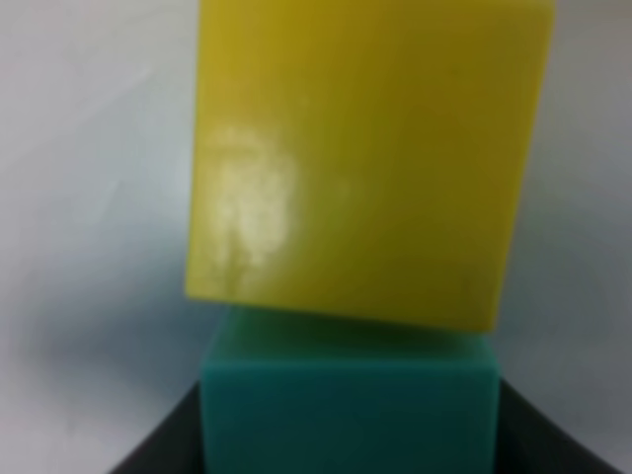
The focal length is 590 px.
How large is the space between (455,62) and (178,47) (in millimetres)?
58

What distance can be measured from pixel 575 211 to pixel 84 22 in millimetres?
98

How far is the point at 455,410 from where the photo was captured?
0.278 ft

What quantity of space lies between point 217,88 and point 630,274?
8.4cm

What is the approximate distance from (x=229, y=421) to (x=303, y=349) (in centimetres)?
1.5

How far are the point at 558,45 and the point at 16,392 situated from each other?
0.129 m

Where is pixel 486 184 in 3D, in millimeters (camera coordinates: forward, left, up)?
(78, -22, 7)

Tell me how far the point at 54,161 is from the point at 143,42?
0.029 metres

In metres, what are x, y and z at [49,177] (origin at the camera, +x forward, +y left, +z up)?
(0.119, 0.052, 0.013)

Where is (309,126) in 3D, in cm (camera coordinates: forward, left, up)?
(7.9, 0.1, 1.5)

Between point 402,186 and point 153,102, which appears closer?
point 402,186

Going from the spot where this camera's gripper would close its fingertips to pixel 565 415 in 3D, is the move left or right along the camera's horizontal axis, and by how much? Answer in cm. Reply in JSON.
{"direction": "right", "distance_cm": 4.3}

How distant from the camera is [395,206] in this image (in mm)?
79

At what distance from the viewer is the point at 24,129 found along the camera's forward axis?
0.117 m

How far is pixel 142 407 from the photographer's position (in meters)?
0.128

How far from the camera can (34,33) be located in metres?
0.113

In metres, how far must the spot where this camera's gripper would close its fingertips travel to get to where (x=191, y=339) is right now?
0.032

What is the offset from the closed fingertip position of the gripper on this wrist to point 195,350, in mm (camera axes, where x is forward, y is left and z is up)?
(4, 29, 8)

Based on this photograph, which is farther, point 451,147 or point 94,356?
point 94,356

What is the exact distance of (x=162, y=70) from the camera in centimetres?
11.2

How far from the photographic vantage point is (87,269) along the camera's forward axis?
12.2 centimetres

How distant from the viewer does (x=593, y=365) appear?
117mm

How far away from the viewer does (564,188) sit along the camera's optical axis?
4.38 inches

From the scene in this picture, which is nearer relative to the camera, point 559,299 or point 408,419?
point 408,419
